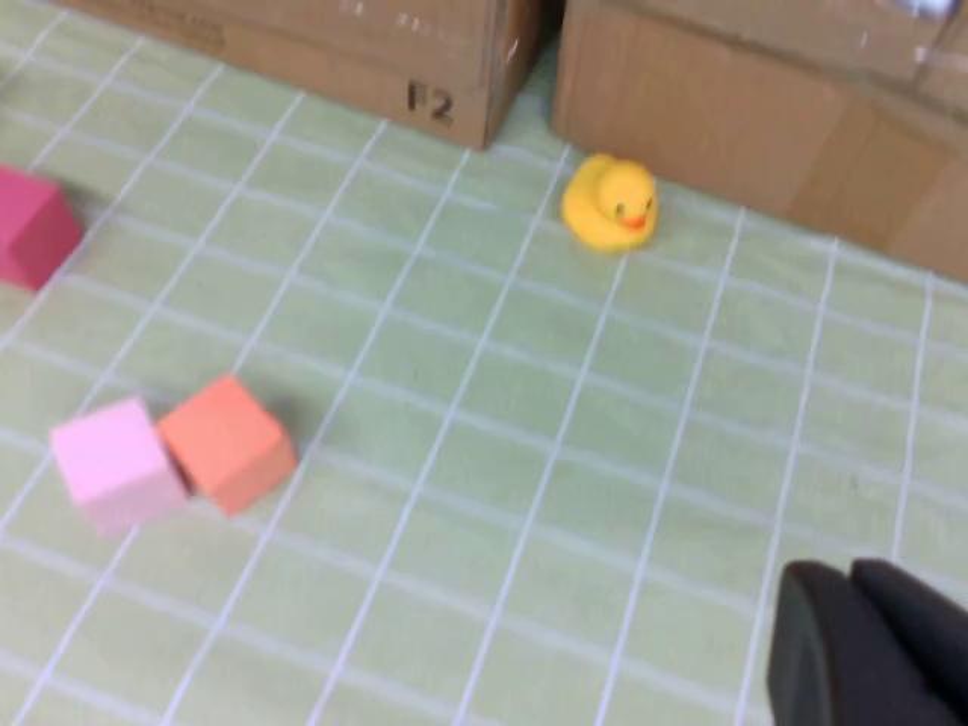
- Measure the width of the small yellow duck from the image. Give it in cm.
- Something like 4.6 cm.
